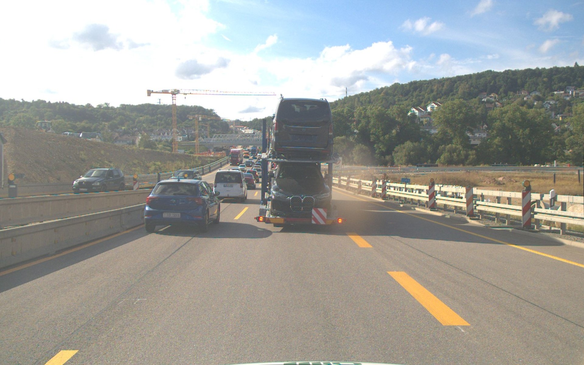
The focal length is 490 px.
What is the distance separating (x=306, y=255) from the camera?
9.93 meters

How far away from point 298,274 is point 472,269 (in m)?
3.08

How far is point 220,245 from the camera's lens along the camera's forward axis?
11140 mm

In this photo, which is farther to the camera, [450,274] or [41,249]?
[41,249]

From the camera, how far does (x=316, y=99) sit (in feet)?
47.1

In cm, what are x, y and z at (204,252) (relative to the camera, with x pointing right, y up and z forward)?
(-190, -144, 1010)

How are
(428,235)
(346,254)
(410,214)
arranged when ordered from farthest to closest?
1. (410,214)
2. (428,235)
3. (346,254)

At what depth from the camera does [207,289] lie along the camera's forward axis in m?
6.88

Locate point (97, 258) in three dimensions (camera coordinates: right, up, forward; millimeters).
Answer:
(-3735, -1419, 9199)

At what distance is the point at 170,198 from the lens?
13.0 m

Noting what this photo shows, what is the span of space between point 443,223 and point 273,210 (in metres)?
6.53

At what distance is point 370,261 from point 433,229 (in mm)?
6607

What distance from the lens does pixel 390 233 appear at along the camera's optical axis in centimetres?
1410

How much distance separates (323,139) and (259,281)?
7761mm

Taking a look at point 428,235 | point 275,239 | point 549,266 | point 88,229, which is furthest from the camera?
point 428,235

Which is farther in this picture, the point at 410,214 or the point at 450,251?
the point at 410,214

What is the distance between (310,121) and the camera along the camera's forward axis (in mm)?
14457

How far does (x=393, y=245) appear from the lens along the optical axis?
11450 mm

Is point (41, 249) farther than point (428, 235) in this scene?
No

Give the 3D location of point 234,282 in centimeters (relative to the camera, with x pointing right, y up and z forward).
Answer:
(-93, -146, 730)

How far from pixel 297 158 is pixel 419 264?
6952 millimetres

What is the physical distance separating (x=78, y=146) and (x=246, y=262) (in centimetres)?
5282

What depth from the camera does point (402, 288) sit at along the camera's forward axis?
691 cm
